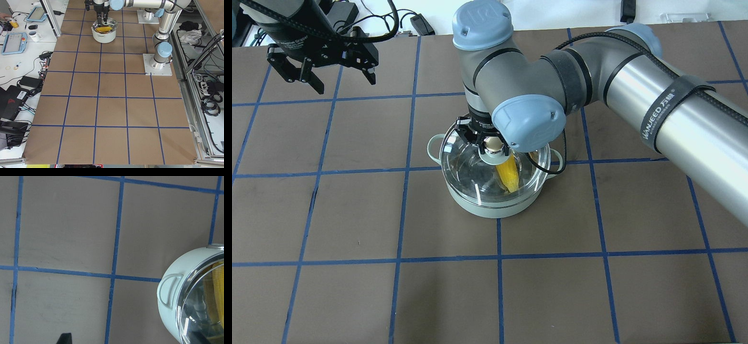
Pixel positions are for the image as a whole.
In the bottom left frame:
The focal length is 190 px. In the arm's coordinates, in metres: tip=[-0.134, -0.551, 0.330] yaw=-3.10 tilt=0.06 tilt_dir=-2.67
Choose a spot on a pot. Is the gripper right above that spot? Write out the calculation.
Pot: at (168, 309)
Spot straight below the gripper: (112, 279)
Gap right in the picture ≈ 0.107 m
Gap up in the picture ≈ -0.046 m
Picture right, in the arm's axes = (cos(yaw), sin(yaw)) = (cos(-3.10), sin(-3.10)) = (-0.999, -0.042)
Picture up, in the arm's axes = (-sin(yaw), cos(yaw)) = (0.042, -0.999)
Move = gap right · picture right + gap up · picture up = 0.107 · (-0.999, -0.042) + (-0.046) · (0.042, -0.999) = (-0.109, 0.041) m
Goal = tip + move = (-0.134, -0.551) + (-0.109, 0.041) = (-0.243, -0.510) m
Length of the move = √((-0.109)² + 0.041²) = 0.116 m
Lined up (within 0.02 m)? 0.116 ≥ 0.02, so no
